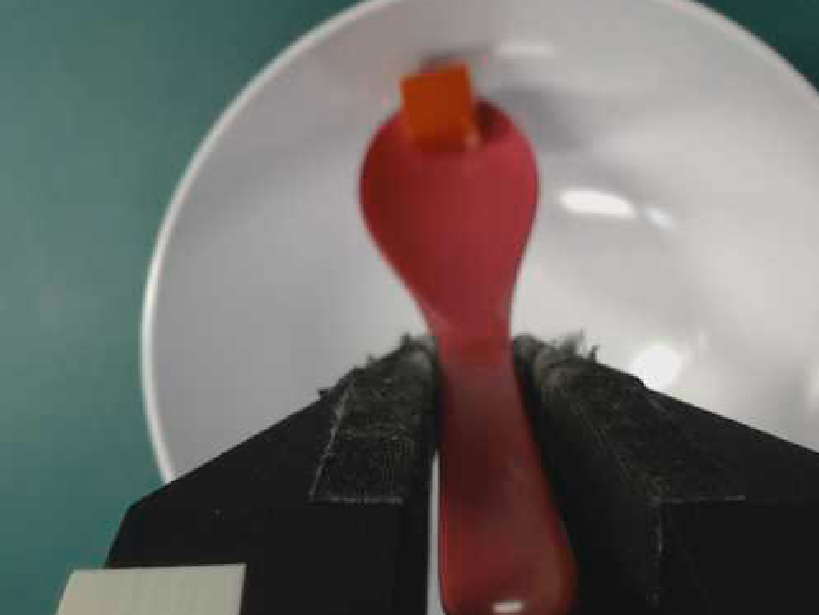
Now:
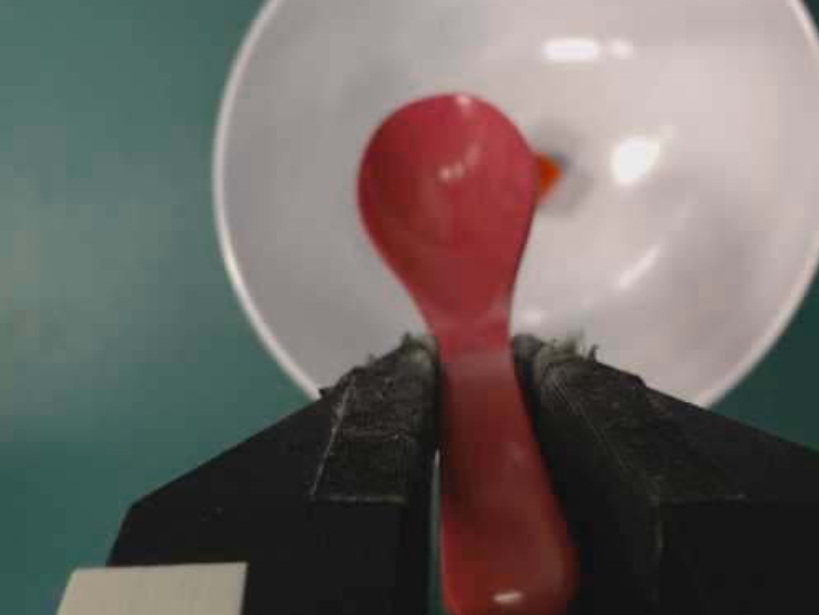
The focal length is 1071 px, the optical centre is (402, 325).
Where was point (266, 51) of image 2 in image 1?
[212, 184]
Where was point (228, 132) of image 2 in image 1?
[164, 284]
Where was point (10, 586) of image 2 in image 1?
out of view
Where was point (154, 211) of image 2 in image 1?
[80, 319]
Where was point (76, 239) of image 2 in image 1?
out of view
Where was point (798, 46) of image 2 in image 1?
out of view
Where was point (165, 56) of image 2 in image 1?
[96, 133]
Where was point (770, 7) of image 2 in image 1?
out of view
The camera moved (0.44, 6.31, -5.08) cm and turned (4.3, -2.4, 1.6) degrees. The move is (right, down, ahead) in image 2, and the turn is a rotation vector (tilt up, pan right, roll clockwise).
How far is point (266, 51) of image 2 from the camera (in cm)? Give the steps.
In image 1: (212, 184)
Lens distortion: small
Corrected for the turn = (212, 184) rotated by (-4.3, 2.4, -1.6) degrees = (256, 270)
Parallax in y = 270 - 51 = 219 px
Pixels from centre = 270 - 325 = -55 px
Depth = (focal length * move down - pixels from centre * move ahead) / parallax = (1071 * 6.31 - (-55) * (-5.08)) / 219 = (6758.01 - 279.4) / 219 = 6478.61 / 219 = 29.6 cm
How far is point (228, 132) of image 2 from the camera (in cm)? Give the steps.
In image 1: (164, 284)
Lens distortion: small
Corrected for the turn = (164, 284) rotated by (-4.3, 2.4, -1.6) degrees = (211, 370)
Parallax in y = 370 - 132 = 238 px
Pixels from centre = 370 - 325 = 45 px
Depth = (focal length * move down - pixels from centre * move ahead) / parallax = (1071 * 6.31 - 45 * (-5.08)) / 238 = (6758.01 - (-228.6)) / 238 = 6986.61 / 238 = 29.4 cm
